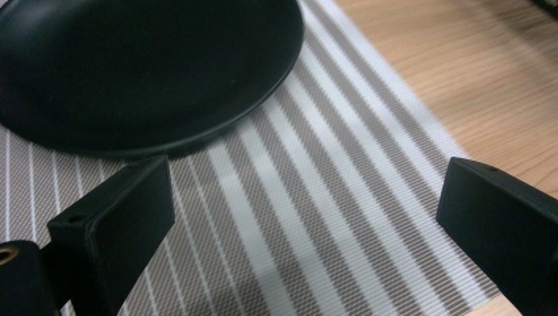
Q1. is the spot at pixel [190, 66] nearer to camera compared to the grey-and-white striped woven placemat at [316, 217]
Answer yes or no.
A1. no

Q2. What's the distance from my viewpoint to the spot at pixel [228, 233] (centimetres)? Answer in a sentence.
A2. Measured from the camera, the spot at pixel [228, 233] is 15.5 centimetres away.

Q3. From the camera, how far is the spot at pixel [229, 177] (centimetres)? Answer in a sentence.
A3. The distance between the lens and the spot at pixel [229, 177] is 17.1 centimetres.

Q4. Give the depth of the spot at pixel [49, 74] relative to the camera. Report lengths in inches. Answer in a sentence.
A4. Measured from the camera, the spot at pixel [49, 74] is 7.6 inches away.

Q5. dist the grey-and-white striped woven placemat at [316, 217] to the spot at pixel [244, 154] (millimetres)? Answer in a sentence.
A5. The grey-and-white striped woven placemat at [316, 217] and the spot at pixel [244, 154] sit about 59 millimetres from each other.

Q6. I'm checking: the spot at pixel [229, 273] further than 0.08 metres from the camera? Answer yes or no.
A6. yes

